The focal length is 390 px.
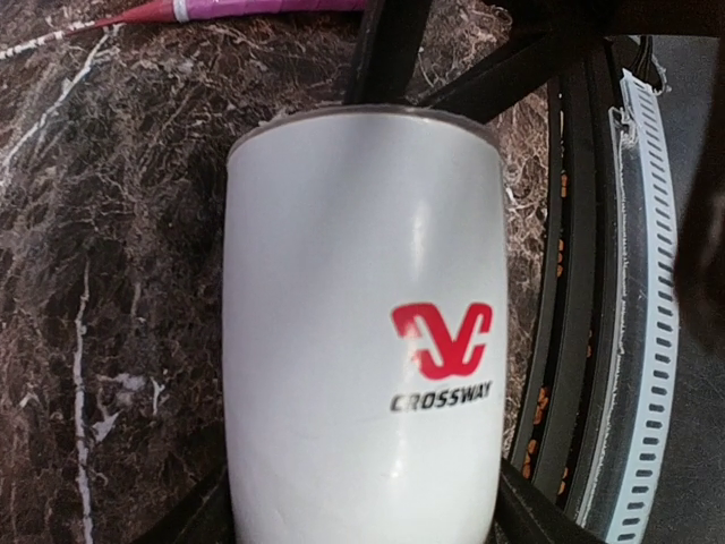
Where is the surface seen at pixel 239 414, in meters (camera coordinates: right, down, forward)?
(-0.020, 0.025, 0.064)

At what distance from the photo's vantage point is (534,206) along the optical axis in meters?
0.214

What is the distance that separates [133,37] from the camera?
0.216 meters

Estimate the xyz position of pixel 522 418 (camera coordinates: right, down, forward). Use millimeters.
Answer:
(89, 76, 181)

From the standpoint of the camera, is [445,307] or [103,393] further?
[103,393]

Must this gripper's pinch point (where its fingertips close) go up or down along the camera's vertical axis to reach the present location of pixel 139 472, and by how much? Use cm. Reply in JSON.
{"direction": "down", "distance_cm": 4.3}

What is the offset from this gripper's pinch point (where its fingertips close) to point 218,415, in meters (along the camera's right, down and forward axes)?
(-0.065, 0.012, 0.074)

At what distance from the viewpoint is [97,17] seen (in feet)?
0.723

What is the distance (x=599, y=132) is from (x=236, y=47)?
267 millimetres

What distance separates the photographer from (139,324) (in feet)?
0.563

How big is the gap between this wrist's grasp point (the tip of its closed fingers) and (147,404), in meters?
0.124

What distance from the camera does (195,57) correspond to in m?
0.216

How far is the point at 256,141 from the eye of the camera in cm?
6.3

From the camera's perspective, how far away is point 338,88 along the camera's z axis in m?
0.219

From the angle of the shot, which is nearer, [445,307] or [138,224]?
[445,307]

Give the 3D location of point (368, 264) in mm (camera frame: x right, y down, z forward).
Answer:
(2, -1, 56)

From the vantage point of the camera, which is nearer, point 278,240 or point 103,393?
point 278,240

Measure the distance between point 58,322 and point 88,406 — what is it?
0.048 meters

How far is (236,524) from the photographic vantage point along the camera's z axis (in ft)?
0.222

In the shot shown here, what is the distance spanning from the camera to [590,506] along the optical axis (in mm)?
61

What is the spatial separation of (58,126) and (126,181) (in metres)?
0.082

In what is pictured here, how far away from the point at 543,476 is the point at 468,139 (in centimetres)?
8.5

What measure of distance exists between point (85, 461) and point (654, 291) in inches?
13.95

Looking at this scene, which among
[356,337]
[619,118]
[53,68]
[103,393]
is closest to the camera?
[356,337]

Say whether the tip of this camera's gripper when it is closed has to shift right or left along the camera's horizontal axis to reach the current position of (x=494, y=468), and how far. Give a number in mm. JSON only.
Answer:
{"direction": "right", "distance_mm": 26}

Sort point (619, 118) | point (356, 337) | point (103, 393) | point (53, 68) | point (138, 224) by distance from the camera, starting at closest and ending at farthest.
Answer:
point (356, 337), point (103, 393), point (138, 224), point (53, 68), point (619, 118)

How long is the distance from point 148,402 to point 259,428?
0.448 ft
